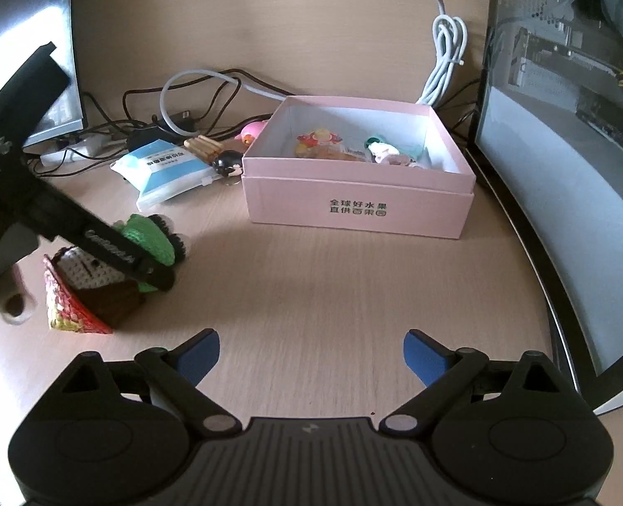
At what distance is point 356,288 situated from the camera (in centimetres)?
23.7

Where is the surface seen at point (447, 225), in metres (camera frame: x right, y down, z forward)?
(0.122, -0.025, 0.261)

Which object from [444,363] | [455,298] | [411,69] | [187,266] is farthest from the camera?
[411,69]

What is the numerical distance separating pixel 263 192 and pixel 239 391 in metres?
0.165

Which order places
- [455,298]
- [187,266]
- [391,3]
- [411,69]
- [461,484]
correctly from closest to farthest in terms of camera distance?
[461,484] < [455,298] < [187,266] < [391,3] < [411,69]

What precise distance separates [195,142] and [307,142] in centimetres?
15.3

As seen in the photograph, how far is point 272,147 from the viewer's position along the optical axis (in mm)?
317

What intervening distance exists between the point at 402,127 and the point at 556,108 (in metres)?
0.223

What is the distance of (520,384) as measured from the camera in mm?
61

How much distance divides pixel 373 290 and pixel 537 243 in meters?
0.155

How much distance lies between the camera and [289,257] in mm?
262

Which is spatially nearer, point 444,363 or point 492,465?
point 492,465

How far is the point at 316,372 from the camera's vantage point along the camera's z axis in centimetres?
19.0

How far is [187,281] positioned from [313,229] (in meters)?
0.121

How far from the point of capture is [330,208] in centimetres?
26.9

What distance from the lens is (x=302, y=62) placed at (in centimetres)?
39.1

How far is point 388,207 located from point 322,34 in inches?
11.40

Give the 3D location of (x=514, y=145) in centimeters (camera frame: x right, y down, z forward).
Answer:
(21.3, -11.5, 26.3)

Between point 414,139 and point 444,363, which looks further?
point 414,139

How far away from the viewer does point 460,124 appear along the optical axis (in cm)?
39.1

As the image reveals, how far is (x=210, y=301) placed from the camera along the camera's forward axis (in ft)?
0.759

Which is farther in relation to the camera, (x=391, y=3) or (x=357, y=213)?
(x=391, y=3)

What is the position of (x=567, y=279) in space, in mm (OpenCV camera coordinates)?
(197, 19, 179)
